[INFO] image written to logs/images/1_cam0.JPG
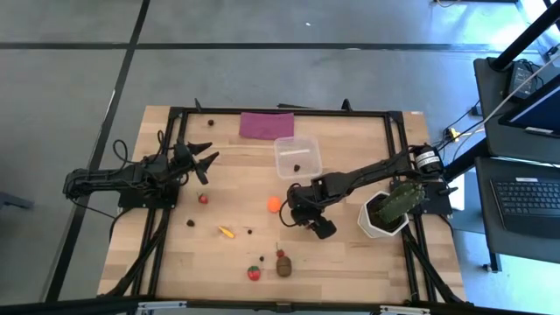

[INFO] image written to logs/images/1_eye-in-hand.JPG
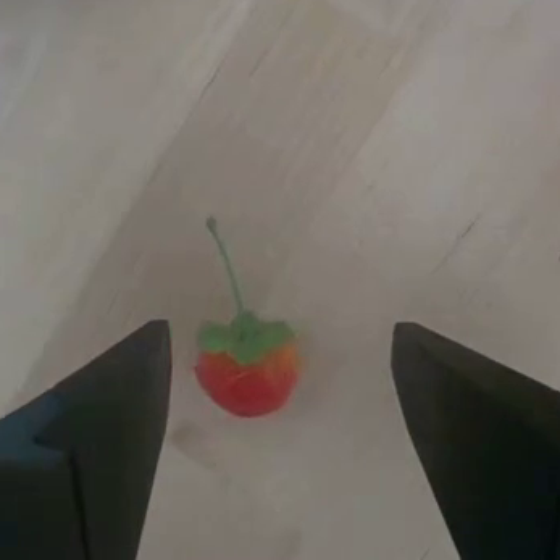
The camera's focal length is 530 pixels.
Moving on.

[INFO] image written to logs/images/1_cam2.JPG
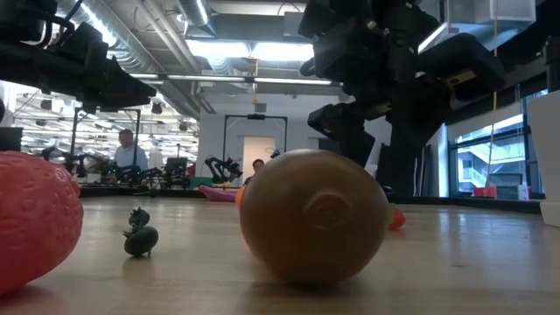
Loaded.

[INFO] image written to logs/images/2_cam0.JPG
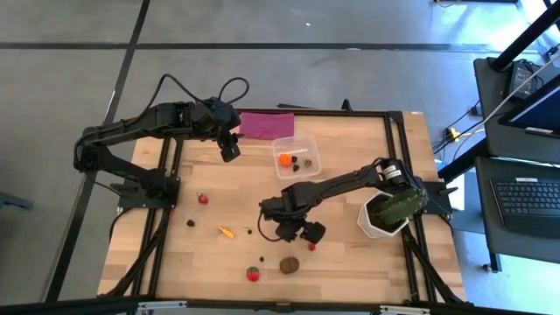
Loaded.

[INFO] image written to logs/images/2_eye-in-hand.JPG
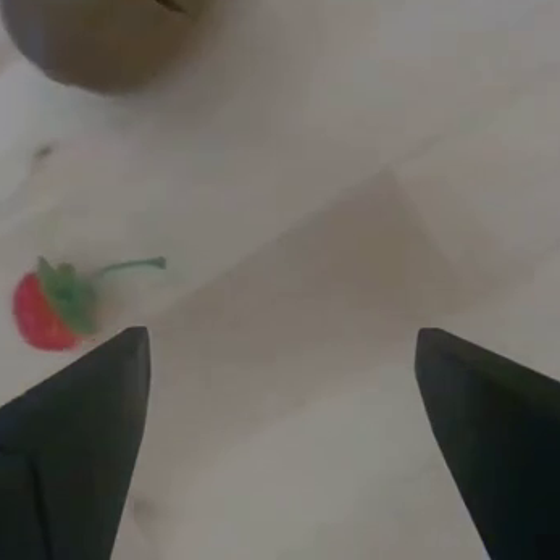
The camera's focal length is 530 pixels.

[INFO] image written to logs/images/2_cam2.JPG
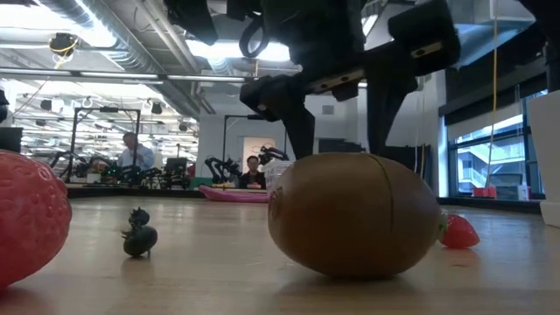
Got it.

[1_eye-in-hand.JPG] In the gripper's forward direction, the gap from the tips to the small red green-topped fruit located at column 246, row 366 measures 0.8 inches.
